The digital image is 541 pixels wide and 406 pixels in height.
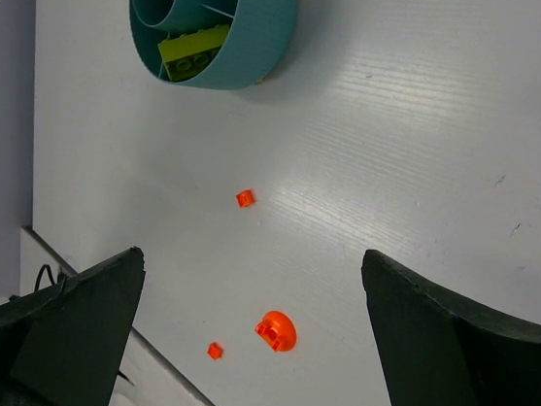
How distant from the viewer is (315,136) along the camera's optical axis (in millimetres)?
370

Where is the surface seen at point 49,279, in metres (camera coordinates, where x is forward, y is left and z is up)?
(0.794, 0.470, -0.162)

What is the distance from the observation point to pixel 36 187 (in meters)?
0.799

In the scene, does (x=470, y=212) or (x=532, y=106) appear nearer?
(x=532, y=106)

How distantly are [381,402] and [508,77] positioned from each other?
11.81 inches

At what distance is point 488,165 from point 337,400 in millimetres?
272

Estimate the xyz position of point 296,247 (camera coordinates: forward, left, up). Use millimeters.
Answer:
(399, -27, -46)

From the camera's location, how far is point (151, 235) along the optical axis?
0.558 metres

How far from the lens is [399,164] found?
1.061 feet

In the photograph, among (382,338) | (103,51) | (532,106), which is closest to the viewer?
(382,338)

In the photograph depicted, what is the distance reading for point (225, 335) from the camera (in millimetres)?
484

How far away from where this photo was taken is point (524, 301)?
27.9cm

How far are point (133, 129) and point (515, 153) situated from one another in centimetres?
47.2

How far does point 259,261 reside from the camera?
0.433 m

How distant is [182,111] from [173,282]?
0.236m

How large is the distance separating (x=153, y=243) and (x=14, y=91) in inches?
19.18

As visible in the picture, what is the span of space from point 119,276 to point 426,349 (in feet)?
0.309

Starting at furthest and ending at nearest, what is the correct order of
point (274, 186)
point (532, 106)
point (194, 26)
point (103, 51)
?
point (103, 51) → point (274, 186) → point (194, 26) → point (532, 106)

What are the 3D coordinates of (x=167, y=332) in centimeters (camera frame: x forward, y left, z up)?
(56.4, 15.4, -19.4)

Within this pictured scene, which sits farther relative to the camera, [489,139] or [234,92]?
[234,92]

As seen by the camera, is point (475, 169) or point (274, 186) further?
point (274, 186)

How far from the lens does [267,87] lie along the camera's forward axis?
1.303 feet

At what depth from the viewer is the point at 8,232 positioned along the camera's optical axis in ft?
2.779
